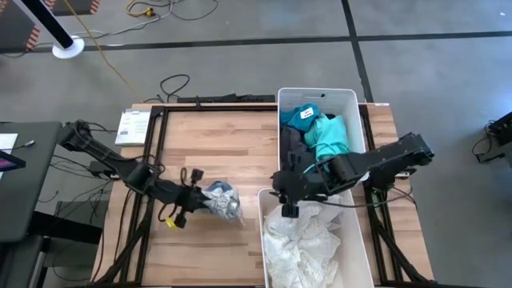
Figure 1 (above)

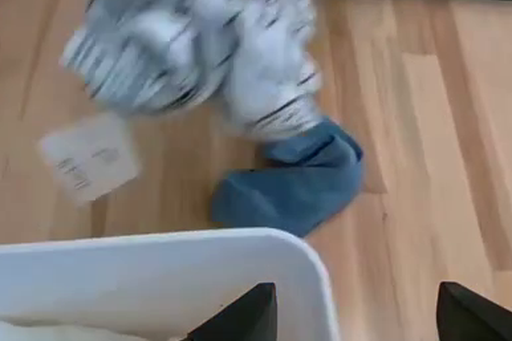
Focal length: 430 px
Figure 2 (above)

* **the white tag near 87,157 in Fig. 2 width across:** 7.5 cm
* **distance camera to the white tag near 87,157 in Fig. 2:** 39.2 cm
